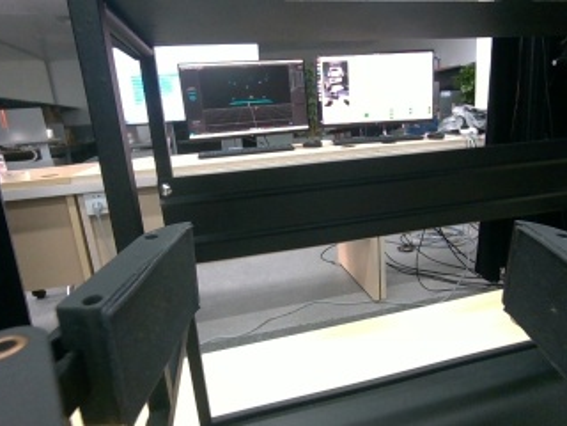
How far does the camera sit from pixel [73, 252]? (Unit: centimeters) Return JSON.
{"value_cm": 139.8}
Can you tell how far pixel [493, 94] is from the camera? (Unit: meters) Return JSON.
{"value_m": 1.170}
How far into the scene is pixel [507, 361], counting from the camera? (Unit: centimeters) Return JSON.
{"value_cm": 32.1}
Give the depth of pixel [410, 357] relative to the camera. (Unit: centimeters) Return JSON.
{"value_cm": 35.8}
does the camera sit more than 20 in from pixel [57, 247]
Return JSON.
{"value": true}
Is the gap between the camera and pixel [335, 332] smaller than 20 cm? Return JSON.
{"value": false}
